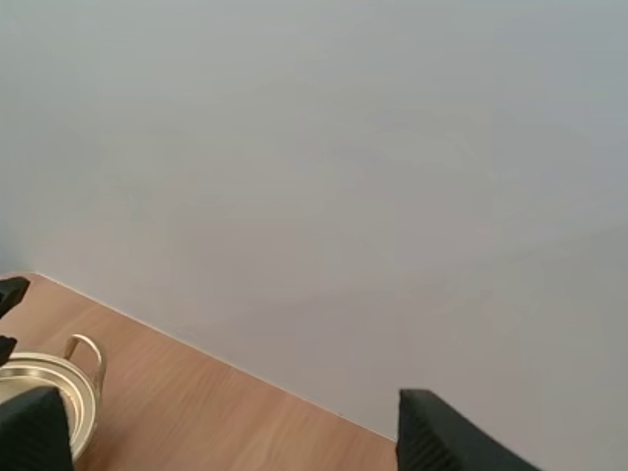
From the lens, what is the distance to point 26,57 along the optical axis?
0.556 m

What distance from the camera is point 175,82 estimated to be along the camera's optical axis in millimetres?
486

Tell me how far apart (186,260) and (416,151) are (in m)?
0.286

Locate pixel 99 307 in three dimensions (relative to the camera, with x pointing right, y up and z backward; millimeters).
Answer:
(-265, -89, -725)

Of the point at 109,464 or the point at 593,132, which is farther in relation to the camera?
the point at 109,464

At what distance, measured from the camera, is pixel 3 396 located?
527 mm

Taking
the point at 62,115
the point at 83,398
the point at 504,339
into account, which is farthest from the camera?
the point at 62,115

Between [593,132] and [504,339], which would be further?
[504,339]

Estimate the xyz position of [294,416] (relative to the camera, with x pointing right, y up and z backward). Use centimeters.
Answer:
(-2.1, -18.8, -61.2)

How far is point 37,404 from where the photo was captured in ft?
0.330

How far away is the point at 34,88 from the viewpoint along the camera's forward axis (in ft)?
1.880

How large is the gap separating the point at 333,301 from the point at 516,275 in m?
0.167

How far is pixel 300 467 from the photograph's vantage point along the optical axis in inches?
22.21

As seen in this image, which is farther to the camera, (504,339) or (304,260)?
(304,260)

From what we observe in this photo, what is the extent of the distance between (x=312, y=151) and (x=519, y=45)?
169 mm

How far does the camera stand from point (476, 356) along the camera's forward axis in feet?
1.608

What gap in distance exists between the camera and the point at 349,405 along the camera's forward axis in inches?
23.76

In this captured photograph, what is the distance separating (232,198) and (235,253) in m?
0.062

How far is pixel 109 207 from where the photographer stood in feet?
2.028

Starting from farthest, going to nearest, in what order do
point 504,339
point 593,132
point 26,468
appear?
point 504,339 > point 593,132 > point 26,468

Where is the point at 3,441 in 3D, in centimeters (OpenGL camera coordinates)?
(-4.8, -3.2, -9.0)

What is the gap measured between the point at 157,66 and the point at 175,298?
0.868ft

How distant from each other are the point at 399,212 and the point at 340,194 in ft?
0.163
